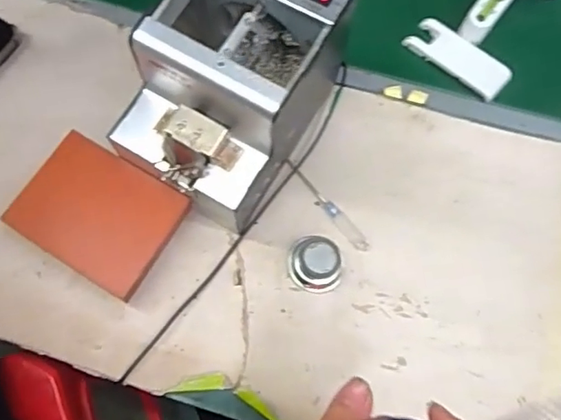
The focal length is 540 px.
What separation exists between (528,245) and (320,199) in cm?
18.8

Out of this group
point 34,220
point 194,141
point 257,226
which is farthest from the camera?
point 257,226

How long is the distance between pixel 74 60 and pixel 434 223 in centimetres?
39.3

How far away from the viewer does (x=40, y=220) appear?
450mm

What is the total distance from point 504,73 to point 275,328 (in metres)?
0.34

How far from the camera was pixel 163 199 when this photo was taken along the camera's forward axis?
45.3cm

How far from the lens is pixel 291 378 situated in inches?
17.77

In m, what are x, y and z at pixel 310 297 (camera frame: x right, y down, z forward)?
(0.025, 0.077, 0.481)

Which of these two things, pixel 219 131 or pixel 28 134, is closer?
pixel 219 131

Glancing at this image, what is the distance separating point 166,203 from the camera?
0.45 meters

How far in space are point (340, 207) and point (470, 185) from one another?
0.405ft

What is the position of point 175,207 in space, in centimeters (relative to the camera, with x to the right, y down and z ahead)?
(-9.0, -0.2, 45.3)

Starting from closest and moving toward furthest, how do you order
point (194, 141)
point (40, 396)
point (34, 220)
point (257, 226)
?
point (194, 141) < point (34, 220) < point (257, 226) < point (40, 396)

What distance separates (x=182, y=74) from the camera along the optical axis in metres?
0.39

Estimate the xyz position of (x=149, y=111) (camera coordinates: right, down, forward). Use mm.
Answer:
(-108, -81, 435)

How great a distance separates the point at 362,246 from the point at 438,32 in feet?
0.81

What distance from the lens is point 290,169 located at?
508mm

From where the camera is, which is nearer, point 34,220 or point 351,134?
point 34,220

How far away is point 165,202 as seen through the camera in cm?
45.3

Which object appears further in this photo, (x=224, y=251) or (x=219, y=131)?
(x=224, y=251)

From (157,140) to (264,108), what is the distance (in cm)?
10.6

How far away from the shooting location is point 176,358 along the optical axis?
17.82 inches

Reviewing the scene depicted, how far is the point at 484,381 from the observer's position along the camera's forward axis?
0.47 m
